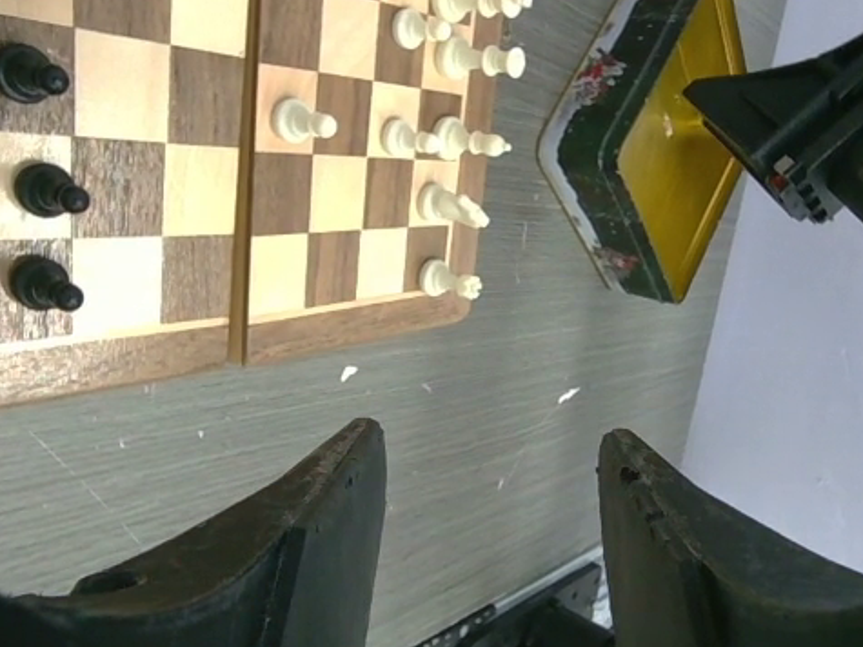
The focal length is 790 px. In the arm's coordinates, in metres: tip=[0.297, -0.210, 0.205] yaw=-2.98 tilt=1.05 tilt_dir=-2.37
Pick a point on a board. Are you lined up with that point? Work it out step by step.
Board: at (338, 249)
Where the gripper would land if it went straight down: (95, 306)
Error right in the image ≈ 0.113 m
Error up in the image ≈ -0.009 m (measured parallel to the ground, though from here the point appears above the landing spot)
Image right, in the arm's axes = (cos(yaw), sin(yaw)) = (cos(-2.98), sin(-2.98)) = (-0.987, -0.161)
Image up, in the arm's axes = (-sin(yaw), cos(yaw)) = (0.161, -0.987)
Move = error right · image right + error up · image up = 0.113 · (-0.987, -0.161) + (-0.009) · (0.161, -0.987) = (-0.113, -0.009) m
New position = tip + move = (0.297, -0.210) + (-0.113, -0.009) = (0.184, -0.219) m
Length of the move = √((-0.113)² + (-0.009)²) = 0.113 m
Lined up (within 0.02 m)? 0.113 ≥ 0.02, so no
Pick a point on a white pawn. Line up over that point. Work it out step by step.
White pawn: at (300, 126)
Where the gripper would land if it went straight down: (95, 306)
Error right in the image ≈ 0.089 m
Error up in the image ≈ 0.043 m
Image right, in the arm's axes = (cos(yaw), sin(yaw)) = (cos(-2.98), sin(-2.98)) = (-0.987, -0.161)
Image up, in the arm's axes = (-sin(yaw), cos(yaw)) = (0.161, -0.987)
Move = error right · image right + error up · image up = 0.089 · (-0.987, -0.161) + 0.043 · (0.161, -0.987) = (-0.081, -0.057) m
New position = tip + move = (0.297, -0.210) + (-0.081, -0.057) = (0.216, -0.267) m
Length of the move = √((-0.081)² + (-0.057)²) = 0.099 m
Lined up before moving (within 0.02 m)? 0.099 ≥ 0.02, so no
